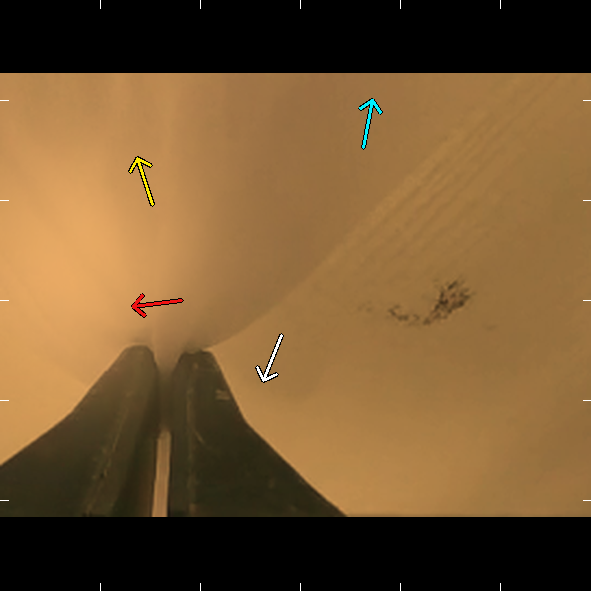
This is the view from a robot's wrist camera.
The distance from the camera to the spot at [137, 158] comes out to 15.9 cm.
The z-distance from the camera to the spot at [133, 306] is 17.8 cm.
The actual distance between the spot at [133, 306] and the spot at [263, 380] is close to 3.6 cm.
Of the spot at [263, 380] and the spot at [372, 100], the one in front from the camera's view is the spot at [372, 100].
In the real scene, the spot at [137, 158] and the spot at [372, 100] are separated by 4.5 cm, point to point.
